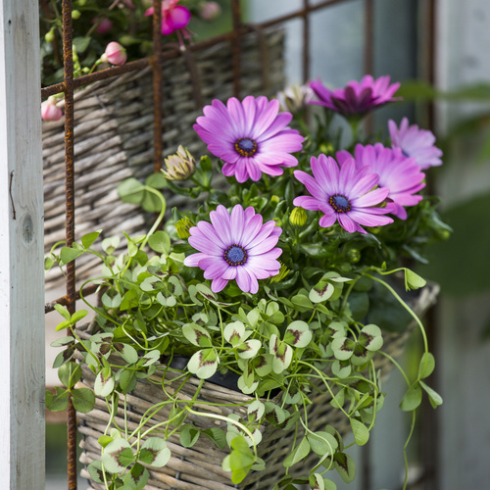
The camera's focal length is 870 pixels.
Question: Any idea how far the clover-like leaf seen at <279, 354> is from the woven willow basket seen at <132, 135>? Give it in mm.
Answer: 217

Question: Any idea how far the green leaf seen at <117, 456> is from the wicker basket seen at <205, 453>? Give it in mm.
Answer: 58

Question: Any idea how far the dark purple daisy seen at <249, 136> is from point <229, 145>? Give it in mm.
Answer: 17

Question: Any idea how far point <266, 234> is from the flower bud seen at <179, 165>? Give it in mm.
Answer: 85

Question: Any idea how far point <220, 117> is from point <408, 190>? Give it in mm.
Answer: 141

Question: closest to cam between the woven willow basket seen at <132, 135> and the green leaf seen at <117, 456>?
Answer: green leaf

